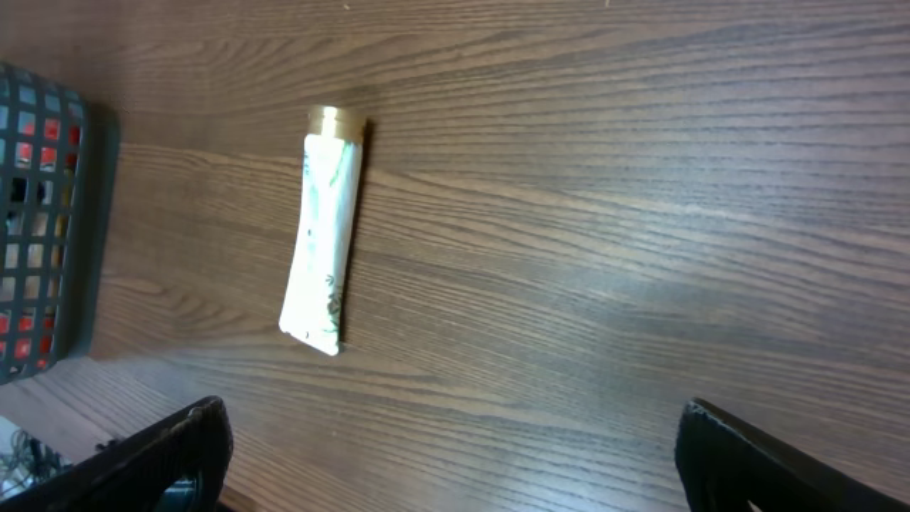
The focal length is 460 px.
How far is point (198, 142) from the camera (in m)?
0.52
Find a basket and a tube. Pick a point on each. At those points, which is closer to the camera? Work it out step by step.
Basket: pixel (59, 132), depth ≈ 51.9 cm
Tube: pixel (333, 142), depth ≈ 38.3 cm
Compare the depths: 38.3 < 51.9
Closer: tube
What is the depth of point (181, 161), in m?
0.53
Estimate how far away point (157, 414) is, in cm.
53.4
